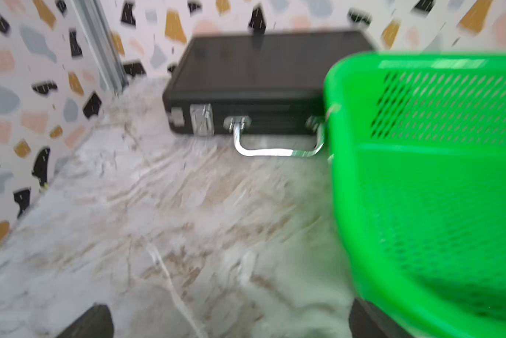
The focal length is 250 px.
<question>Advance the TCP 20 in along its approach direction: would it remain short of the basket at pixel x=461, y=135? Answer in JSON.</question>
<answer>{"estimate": false}</answer>
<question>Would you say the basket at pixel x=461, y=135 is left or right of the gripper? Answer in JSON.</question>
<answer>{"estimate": "right"}</answer>
